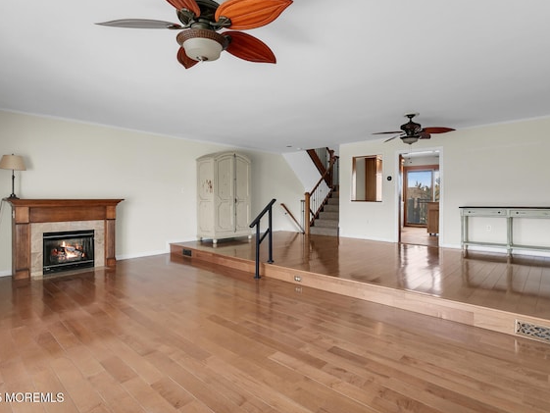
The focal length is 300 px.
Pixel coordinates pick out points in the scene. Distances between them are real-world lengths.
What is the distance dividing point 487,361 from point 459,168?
5.13 metres

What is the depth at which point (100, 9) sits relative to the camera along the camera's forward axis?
2371 mm

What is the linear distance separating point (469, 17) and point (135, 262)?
617 centimetres

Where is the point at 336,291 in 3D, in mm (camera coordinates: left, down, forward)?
(-818, 1129, 3987)

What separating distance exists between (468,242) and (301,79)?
15.7 ft

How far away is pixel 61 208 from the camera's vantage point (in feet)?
17.1

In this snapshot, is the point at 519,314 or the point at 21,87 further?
the point at 21,87

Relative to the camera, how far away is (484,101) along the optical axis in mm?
4566

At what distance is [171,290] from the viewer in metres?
4.15

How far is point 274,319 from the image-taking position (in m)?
3.14

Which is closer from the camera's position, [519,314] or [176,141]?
[519,314]

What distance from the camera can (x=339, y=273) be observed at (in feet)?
14.0

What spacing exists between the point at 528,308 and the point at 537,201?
380 cm

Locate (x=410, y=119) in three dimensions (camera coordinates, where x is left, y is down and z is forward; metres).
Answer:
(-2.35, -1.51, 5.22)

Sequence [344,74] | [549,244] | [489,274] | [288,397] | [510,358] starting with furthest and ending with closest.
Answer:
[549,244], [489,274], [344,74], [510,358], [288,397]

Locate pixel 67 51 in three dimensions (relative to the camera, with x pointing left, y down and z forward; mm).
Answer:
(2058, -1534, 3025)

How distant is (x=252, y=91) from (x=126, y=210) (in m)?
3.93

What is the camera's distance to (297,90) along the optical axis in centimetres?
414

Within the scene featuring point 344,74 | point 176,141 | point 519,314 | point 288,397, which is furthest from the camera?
point 176,141

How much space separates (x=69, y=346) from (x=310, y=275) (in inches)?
112

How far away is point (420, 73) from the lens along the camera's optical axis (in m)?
3.53

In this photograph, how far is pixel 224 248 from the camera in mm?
6471

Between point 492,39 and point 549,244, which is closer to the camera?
point 492,39
